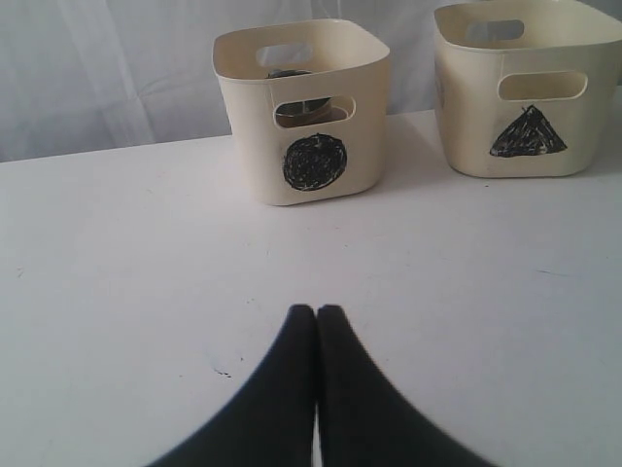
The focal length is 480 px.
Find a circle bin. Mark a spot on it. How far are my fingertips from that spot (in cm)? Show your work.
Where the fingertips would meet: pixel (315, 339), depth ≈ 12.0 cm
Circle bin: pixel (301, 160), depth ≈ 48.6 cm
Ahead = object depth - fingertip depth = 48.6 - 12.0 = 36.6 cm
Right of the fingertips ≈ -0.9 cm
Down from the fingertips ≈ -8.5 cm
Total distance = √(ahead² + right² + down²) = √(36.6² + (-0.9)² + (-8.5)²) = 37.6 cm
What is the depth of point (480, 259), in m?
0.421
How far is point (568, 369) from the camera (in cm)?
31.5
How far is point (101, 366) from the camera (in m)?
0.353
